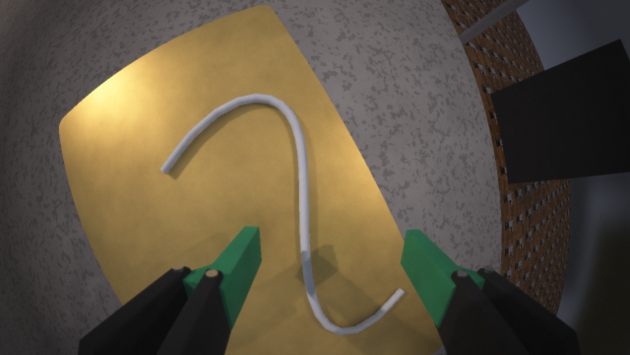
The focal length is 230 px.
The spot at (313, 49) has a depth from the camera of 0.172 m.
The spot at (294, 36) lies at a distance from the spot at (313, 49) of about 0.020 m.
Of the spot at (488, 43) and the spot at (306, 99), the one farther from the camera is the spot at (488, 43).
